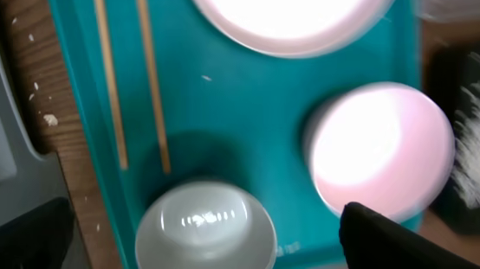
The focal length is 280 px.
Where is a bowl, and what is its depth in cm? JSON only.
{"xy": [206, 230], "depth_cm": 28.3}
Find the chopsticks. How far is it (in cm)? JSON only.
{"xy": [148, 60], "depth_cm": 24.8}
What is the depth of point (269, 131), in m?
0.270
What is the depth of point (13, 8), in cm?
23.8
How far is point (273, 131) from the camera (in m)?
0.270
